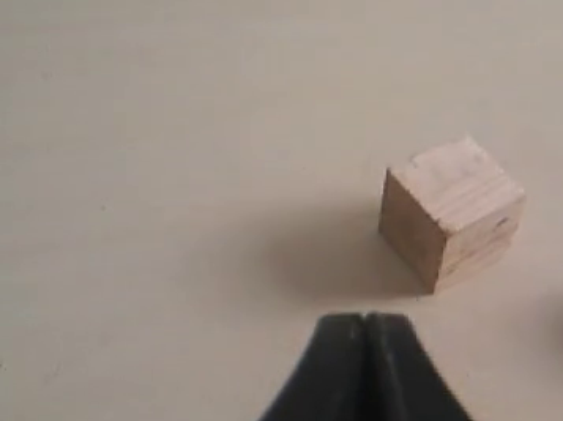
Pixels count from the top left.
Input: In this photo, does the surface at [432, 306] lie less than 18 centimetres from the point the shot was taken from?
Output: No.
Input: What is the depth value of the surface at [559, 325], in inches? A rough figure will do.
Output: 15
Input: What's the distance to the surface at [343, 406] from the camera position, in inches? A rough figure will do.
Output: 4
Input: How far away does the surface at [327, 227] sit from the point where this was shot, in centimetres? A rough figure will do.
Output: 41
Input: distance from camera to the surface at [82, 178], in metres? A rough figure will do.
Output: 0.43
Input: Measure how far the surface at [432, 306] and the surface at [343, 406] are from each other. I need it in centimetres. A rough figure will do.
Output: 30
